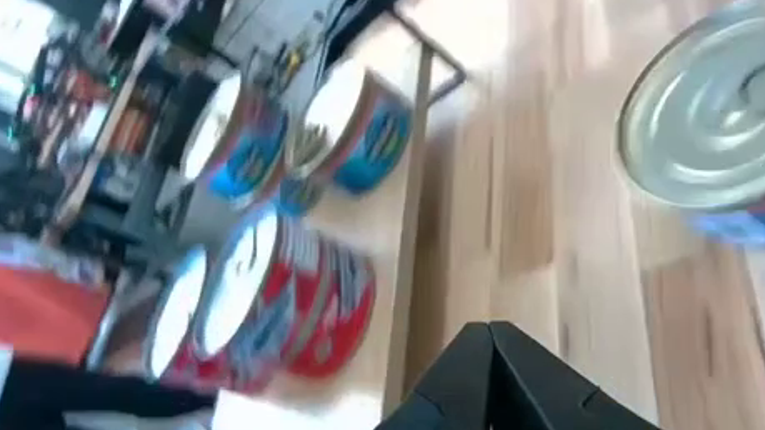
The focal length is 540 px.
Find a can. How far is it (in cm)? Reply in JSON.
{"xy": [360, 115], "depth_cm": 32.3}
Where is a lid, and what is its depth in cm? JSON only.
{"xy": [742, 102], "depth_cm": 18.2}
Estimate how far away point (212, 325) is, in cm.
28.9
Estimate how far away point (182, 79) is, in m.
3.56
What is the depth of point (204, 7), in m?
4.21
